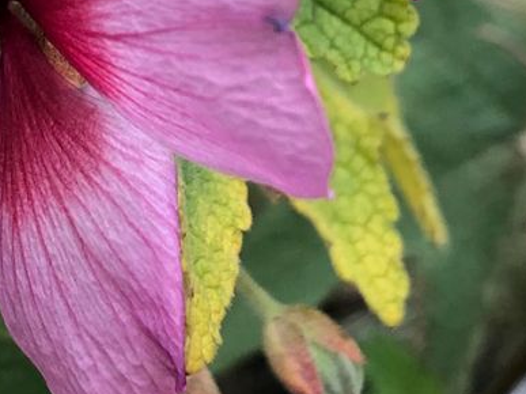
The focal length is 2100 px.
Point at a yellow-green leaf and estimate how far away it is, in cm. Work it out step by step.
Position in the image: (211, 252)
Edge pixels: (200, 368), (211, 171)
Size in the image = √((211 - 200)² + (368 - 171)²) = 197 px
Actual size ≈ 1.5 cm
Distance = focal length × actual size / size in the image = 2100 × 1.5 / 197 = 16.0 cm
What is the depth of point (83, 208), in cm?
15.5
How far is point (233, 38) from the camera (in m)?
0.14
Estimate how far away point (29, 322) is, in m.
0.15
